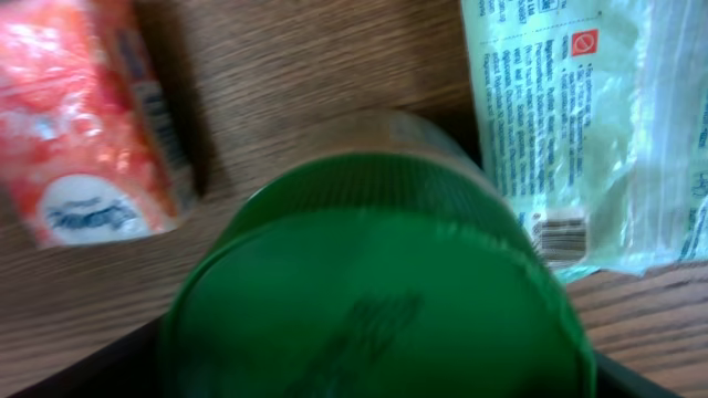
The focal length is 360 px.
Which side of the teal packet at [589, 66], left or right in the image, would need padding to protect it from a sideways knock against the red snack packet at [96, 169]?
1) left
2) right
1
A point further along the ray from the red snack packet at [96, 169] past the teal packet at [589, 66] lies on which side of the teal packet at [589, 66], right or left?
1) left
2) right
2
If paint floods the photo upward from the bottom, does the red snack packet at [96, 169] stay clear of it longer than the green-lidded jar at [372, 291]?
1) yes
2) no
1
